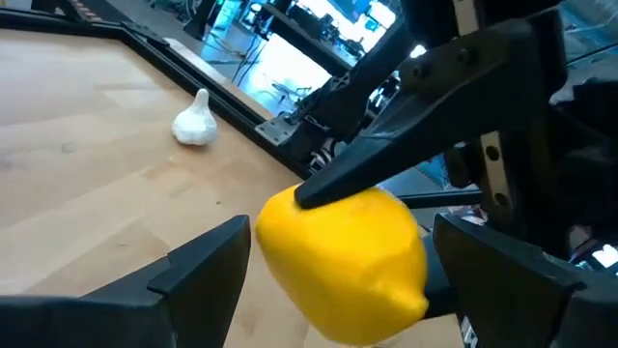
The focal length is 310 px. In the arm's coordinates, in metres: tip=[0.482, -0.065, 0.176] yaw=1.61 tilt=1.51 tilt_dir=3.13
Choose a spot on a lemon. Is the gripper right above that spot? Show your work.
Lemon: at (344, 253)
Where the gripper would land: (340, 231)
Error right in the picture ≈ -0.006 m
Error up in the picture ≈ -0.023 m
Picture right, in the arm's axes = (cos(yaw), sin(yaw)) = (cos(1.61), sin(1.61)) = (-0.039, 0.999)
Picture up, in the arm's axes = (-sin(yaw), cos(yaw)) = (-0.999, -0.039)
Move = error right × picture right + error up × picture up = -0.006 × (-0.039, 0.999) + (-0.023) × (-0.999, -0.039) = (0.023, -0.005) m
Goal = tip + move = (0.482, -0.065) + (0.023, -0.005) = (0.505, -0.070) m
Distance to move = √(0.023² + (-0.005)²) = 0.024 m
Lined up (within 0.02 m)? 0.024 ≥ 0.02, so no
